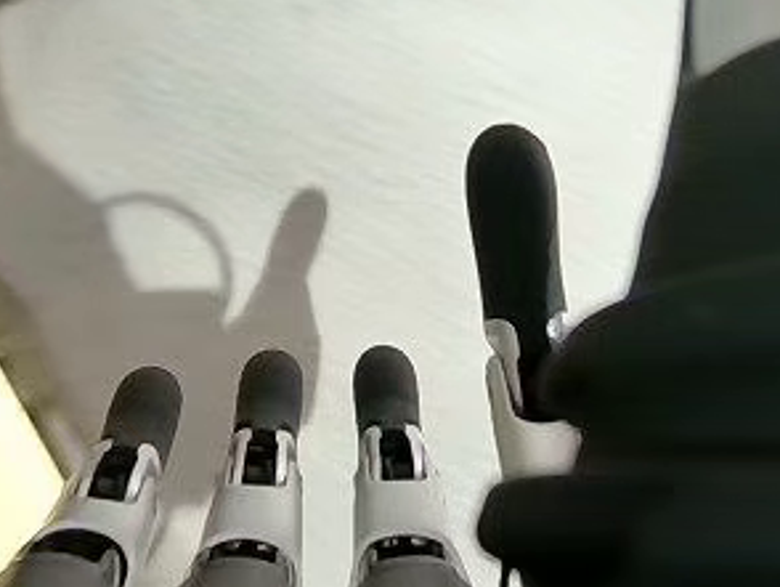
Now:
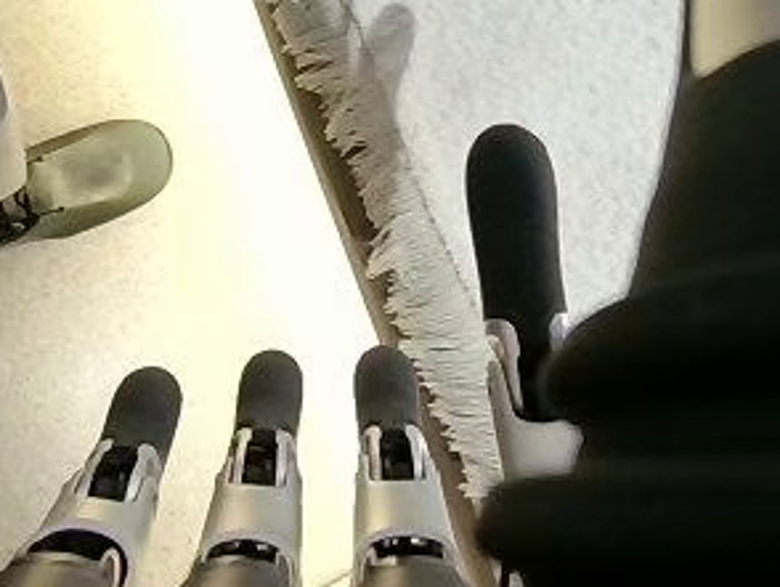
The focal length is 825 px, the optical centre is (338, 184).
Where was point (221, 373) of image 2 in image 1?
out of view
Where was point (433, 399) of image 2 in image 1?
out of view
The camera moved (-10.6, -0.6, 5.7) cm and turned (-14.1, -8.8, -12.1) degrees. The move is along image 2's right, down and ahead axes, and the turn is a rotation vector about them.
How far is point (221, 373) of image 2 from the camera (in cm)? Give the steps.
Match in image 1: out of view, so can't triangulate
Depth ≈ 62.6 cm
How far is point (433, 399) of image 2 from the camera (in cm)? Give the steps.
Match in image 1: out of view, so can't triangulate
Depth ≈ 41.0 cm
